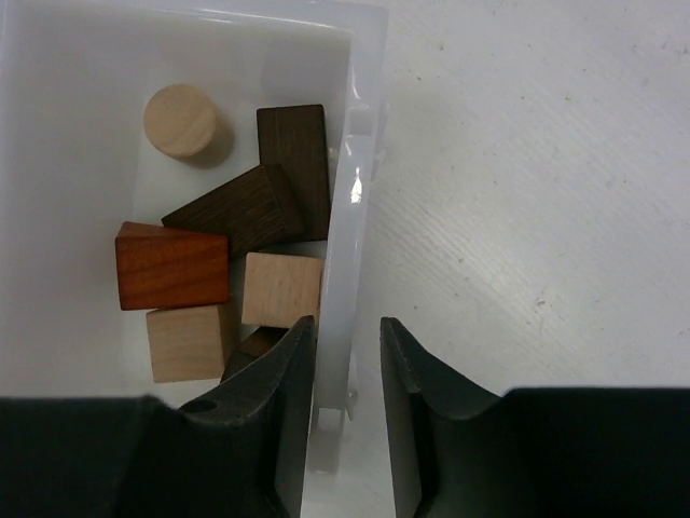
**Question:** Estimate, in the real 3D scene, the distance from the spot at <208, 369> to the spot at <534, 322>.
1. 15 cm
2. 9 cm
**Answer:** 1

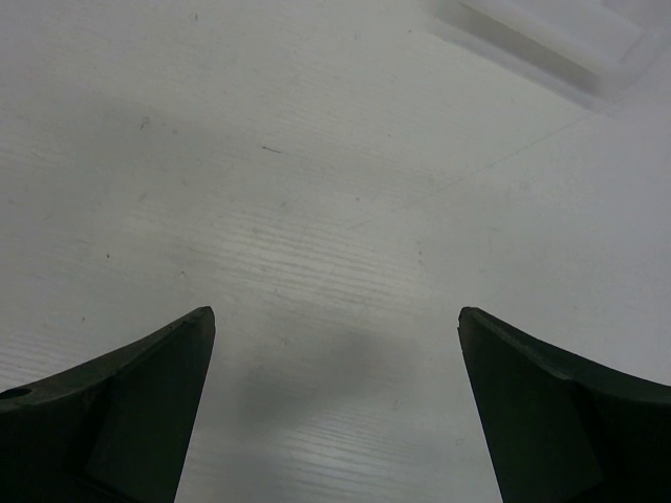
**Question:** Estimate, in the real 3D scene, the distance from the spot at <271, 239> to the spot at <295, 75>.
1. 19 cm
2. 41 cm
3. 9 cm
4. 4 cm
**Answer:** 3

